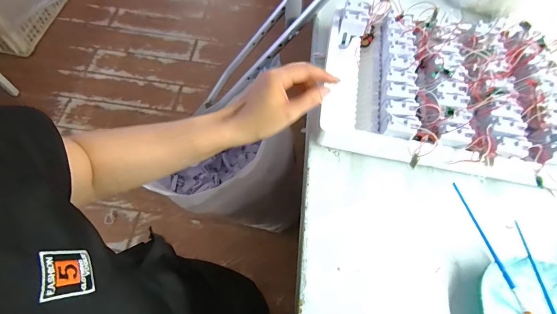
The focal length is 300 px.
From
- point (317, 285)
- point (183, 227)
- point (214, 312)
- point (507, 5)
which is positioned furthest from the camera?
point (183, 227)

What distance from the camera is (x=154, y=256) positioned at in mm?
455

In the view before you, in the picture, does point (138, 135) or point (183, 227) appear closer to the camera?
point (138, 135)

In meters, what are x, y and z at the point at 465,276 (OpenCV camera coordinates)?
(0.212, 0.136, 0.345)

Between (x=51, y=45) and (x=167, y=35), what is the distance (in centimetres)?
57.0

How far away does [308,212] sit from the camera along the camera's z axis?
369mm

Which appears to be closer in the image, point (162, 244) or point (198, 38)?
point (162, 244)

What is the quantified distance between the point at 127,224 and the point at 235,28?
1226 mm

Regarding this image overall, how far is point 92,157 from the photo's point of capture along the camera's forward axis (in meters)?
0.344

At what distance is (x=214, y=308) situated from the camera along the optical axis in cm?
47.7

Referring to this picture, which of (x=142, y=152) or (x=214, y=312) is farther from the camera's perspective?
(x=214, y=312)

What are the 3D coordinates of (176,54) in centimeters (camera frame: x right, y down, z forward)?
(-50.9, -50.8, 151.7)

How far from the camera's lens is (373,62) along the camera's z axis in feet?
1.509

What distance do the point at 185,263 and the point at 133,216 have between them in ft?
2.212

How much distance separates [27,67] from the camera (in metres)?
1.423

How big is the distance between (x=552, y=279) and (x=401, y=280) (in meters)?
0.172

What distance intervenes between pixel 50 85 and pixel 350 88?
1481 mm

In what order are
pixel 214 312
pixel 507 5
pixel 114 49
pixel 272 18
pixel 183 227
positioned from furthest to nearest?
1. pixel 114 49
2. pixel 183 227
3. pixel 272 18
4. pixel 507 5
5. pixel 214 312

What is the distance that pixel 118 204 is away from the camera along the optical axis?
1090 mm

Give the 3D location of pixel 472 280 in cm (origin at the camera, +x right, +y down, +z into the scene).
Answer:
(21.6, 13.9, 34.0)

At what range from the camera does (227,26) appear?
174.2cm

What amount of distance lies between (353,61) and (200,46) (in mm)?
1257

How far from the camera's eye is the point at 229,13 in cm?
169.8
